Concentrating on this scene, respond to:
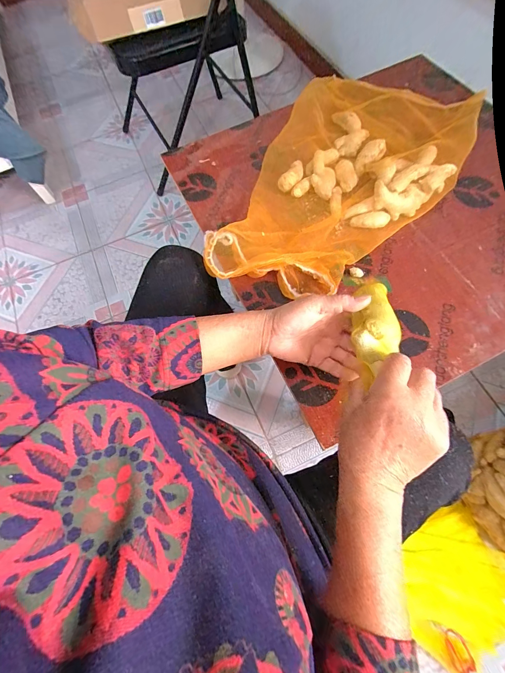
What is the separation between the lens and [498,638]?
2.182 feet

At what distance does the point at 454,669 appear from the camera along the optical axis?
0.649m

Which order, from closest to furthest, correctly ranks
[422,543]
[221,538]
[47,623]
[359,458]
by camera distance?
[47,623], [221,538], [359,458], [422,543]

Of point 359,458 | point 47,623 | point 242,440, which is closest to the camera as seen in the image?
point 47,623

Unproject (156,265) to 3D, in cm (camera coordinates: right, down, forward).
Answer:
(-15.0, -11.1, 47.3)

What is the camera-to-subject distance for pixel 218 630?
148 mm

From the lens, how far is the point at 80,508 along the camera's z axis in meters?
0.163

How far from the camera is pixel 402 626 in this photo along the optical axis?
223mm

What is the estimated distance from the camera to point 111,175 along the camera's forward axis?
1313mm

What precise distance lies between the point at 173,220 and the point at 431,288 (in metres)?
0.974

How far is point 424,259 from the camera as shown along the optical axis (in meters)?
0.480

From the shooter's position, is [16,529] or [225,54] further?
[225,54]

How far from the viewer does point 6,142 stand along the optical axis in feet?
3.197

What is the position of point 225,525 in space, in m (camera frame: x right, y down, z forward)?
(-0.017, 0.119, 0.190)

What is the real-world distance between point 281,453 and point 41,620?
28.77 inches

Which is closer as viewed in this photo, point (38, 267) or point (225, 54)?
point (38, 267)

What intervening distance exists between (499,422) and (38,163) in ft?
5.543

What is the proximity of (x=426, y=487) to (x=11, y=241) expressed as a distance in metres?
1.494

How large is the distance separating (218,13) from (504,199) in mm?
960

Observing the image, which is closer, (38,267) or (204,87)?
(38,267)

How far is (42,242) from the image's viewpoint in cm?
115.7

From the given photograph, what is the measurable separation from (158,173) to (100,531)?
1.342 m

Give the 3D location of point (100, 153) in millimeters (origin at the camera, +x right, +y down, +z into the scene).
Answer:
(-691, -831, 1372)
